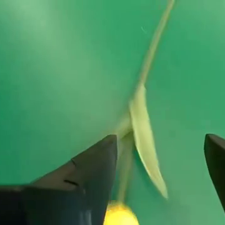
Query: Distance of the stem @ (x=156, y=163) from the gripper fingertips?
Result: Something like 97 millimetres.
